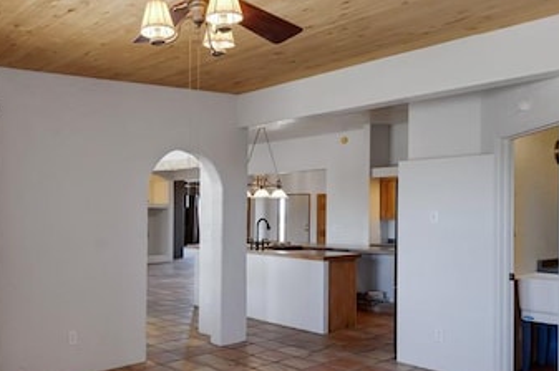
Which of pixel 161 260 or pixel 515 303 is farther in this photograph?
pixel 161 260

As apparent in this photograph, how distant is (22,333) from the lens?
3.91 meters

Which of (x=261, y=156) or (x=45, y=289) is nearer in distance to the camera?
(x=45, y=289)

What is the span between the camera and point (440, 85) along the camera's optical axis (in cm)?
410

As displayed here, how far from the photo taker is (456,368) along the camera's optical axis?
15.8 feet

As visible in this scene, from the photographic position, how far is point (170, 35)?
6.91ft

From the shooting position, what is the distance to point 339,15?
132 inches

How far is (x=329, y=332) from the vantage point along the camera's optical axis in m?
6.22

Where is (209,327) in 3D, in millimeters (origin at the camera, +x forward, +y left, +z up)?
(5657, 819, -1639)

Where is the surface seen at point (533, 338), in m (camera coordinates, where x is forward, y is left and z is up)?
(5.25, -2.41, -1.51)

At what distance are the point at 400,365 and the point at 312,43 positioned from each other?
320 centimetres

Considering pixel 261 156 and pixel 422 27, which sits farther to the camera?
pixel 261 156

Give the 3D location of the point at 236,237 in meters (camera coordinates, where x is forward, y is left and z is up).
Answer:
(5.62, 0.51, -0.59)

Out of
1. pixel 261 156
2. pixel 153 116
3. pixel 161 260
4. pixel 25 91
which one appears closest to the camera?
pixel 25 91

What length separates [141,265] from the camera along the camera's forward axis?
475 cm

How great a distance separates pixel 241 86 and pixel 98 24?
2.19 meters

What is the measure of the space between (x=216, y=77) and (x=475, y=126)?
2382 millimetres

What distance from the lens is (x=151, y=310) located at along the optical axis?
7.26 meters

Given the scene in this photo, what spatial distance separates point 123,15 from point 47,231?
2.07 m

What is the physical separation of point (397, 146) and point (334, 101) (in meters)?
3.98

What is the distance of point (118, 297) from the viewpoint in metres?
4.57

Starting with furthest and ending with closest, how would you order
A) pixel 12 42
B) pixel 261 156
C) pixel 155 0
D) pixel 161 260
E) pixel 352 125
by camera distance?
pixel 161 260, pixel 261 156, pixel 352 125, pixel 12 42, pixel 155 0

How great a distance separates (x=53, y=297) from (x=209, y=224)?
194cm
